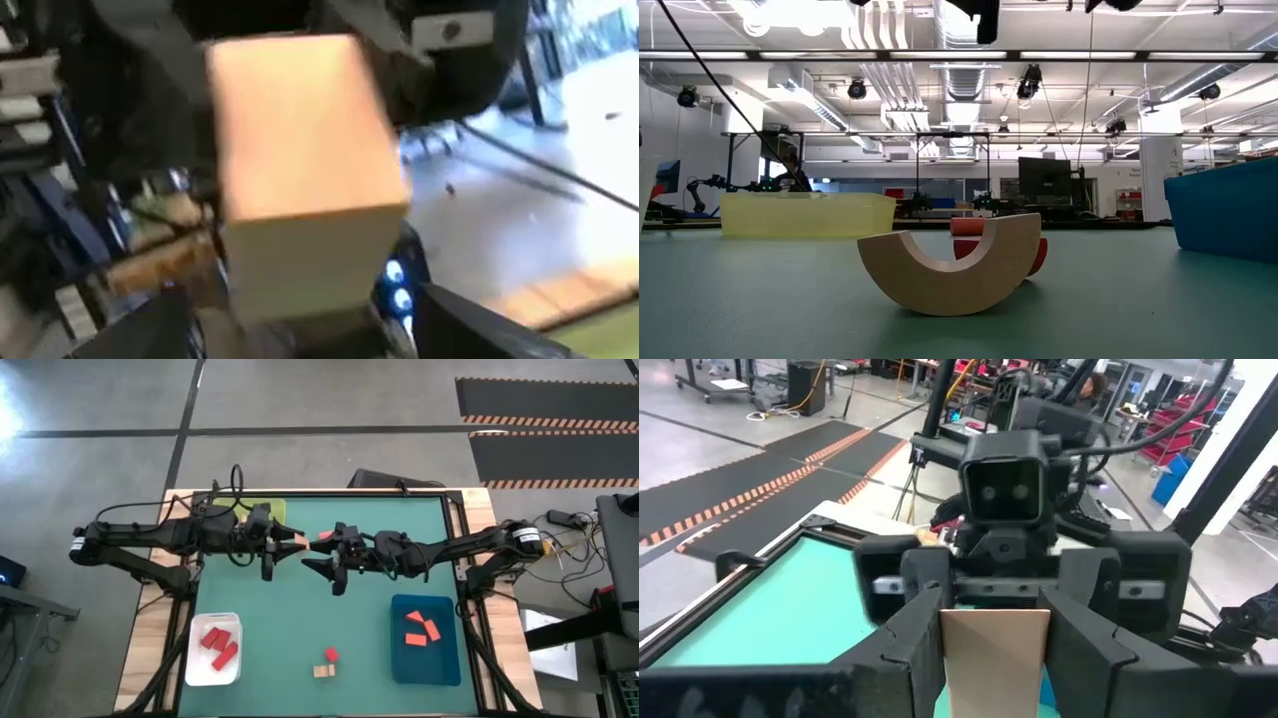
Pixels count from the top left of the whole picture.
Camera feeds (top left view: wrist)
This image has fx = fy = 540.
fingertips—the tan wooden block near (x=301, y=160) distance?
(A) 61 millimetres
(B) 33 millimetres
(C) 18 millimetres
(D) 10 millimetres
(B) 33 millimetres
